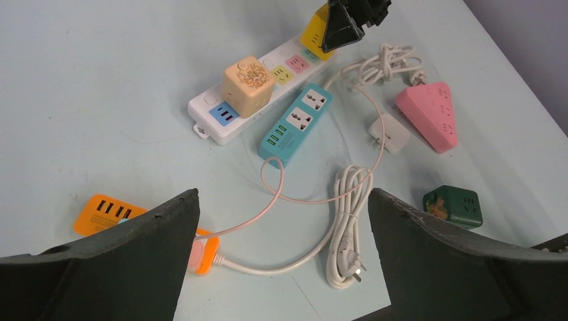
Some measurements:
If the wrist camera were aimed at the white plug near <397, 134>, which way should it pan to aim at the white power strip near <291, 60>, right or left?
left
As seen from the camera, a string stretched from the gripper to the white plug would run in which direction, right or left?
right
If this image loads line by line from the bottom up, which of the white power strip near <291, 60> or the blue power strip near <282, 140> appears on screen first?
the blue power strip
